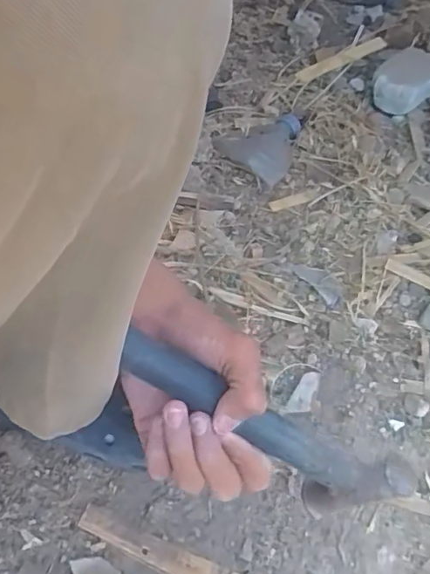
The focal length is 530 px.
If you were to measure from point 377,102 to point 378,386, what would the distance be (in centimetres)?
44.9

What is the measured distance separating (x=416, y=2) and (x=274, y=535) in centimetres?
92.7

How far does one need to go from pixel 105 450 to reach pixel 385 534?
24.7cm

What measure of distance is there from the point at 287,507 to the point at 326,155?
0.45m

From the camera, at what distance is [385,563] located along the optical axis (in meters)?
0.45

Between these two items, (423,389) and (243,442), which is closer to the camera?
(243,442)

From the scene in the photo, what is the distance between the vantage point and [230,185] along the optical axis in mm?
686

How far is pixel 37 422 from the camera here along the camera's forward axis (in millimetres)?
370

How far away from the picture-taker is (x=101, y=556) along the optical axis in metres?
0.44

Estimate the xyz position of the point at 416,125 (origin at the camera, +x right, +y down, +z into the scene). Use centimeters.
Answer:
(29.2, -23.6, 75.9)

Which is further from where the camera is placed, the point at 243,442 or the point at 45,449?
the point at 45,449

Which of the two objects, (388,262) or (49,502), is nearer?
(49,502)

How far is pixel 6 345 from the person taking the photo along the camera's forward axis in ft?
1.08

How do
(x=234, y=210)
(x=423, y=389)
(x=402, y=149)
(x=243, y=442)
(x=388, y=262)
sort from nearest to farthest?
(x=243, y=442) < (x=423, y=389) < (x=388, y=262) < (x=234, y=210) < (x=402, y=149)

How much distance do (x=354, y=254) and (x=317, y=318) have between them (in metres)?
0.10

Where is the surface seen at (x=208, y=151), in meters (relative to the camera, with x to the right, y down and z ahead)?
(-0.008, -0.182, 0.690)

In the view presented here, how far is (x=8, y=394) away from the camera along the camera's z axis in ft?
1.21

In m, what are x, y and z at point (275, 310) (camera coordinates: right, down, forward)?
(0.064, 0.025, 0.567)

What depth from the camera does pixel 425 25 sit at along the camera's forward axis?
0.88 meters

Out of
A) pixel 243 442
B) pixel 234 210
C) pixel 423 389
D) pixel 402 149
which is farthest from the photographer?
pixel 402 149

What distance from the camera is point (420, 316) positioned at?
55.8cm

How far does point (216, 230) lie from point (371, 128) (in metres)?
0.27

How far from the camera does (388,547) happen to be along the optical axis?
45.8 cm
